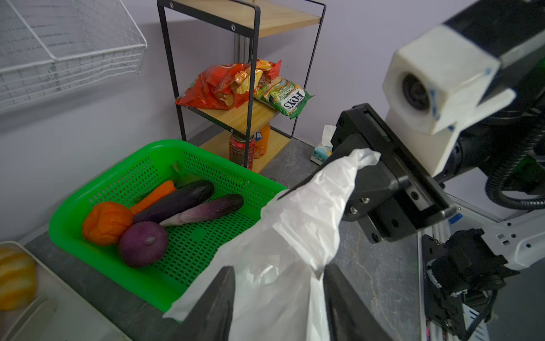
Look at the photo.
If you counted objects on each side of the photo's vertical midline, which side's count, right or left, would leave out the purple onion?
a) right
b) left
Answer: a
Printing this photo line by line beginning at the top, would the purple onion start printing later than the carrot?
a) no
b) yes
Answer: b
If this picture were rotated 90 degrees counterclockwise, which of the carrot or the purple onion would be further left?
a) the carrot
b) the purple onion
Answer: a
Sweeping sideways from the photo's centre, which direction gets you to the edge without ever passing the carrot, right or left?
a) left
b) right
Answer: b
Tapping the purple onion on its left edge sends it which way, toward the centre or away from the centre of the image?
a) away from the centre
b) toward the centre
Answer: b
If I poke the green basket at [173, 280] on its right side, will it slide toward the centre of the photo?
a) yes
b) no
Answer: b
